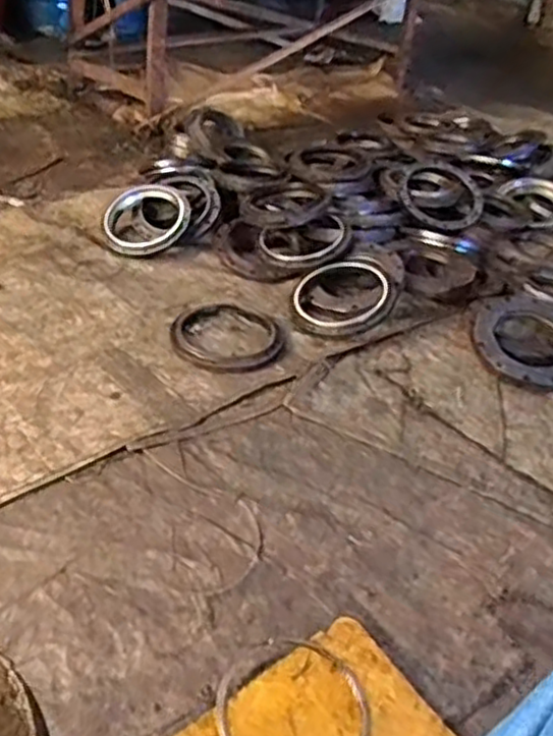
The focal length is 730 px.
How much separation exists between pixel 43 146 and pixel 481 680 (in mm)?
1596

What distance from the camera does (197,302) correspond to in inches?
56.75

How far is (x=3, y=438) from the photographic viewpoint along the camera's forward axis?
1139mm

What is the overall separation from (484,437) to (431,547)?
260 millimetres

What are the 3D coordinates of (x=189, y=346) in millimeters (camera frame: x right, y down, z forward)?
(-164, -41, 1352)

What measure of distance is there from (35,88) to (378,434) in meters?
1.550

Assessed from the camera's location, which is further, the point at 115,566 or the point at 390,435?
the point at 390,435

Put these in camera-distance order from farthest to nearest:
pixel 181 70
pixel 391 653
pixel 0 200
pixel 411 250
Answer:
1. pixel 181 70
2. pixel 0 200
3. pixel 411 250
4. pixel 391 653

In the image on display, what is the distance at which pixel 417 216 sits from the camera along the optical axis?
1.581 meters

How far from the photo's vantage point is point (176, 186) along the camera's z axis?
5.235 feet

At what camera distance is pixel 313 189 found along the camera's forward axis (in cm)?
157.2

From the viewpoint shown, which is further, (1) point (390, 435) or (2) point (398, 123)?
(2) point (398, 123)

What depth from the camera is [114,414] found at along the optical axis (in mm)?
1199

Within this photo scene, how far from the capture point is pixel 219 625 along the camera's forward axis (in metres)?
0.957

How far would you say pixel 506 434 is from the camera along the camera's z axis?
1294 mm

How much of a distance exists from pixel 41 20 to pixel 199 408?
186.7cm

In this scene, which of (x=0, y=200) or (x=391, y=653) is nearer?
(x=391, y=653)

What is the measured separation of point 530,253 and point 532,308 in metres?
0.211

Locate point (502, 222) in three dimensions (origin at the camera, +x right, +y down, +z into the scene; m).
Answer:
(0.501, -0.327, 1.642)

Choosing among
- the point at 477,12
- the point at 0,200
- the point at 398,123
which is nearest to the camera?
the point at 0,200

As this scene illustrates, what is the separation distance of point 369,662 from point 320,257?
80.4 cm

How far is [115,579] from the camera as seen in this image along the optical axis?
98.4 centimetres

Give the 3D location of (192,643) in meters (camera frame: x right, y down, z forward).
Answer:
(-0.107, 0.347, 0.928)
